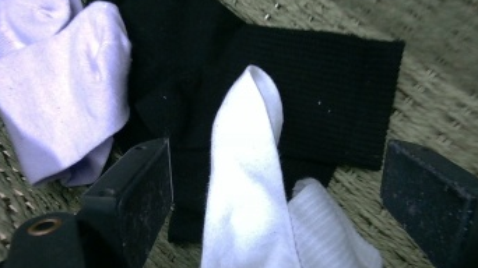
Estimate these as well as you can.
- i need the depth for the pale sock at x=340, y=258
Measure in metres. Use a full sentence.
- The pale sock at x=340, y=258 appears at a camera distance of 0.135 metres.
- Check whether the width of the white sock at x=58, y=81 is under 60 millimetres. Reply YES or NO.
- NO
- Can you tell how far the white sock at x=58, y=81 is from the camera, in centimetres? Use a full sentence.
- The white sock at x=58, y=81 is at a depth of 17.6 centimetres.
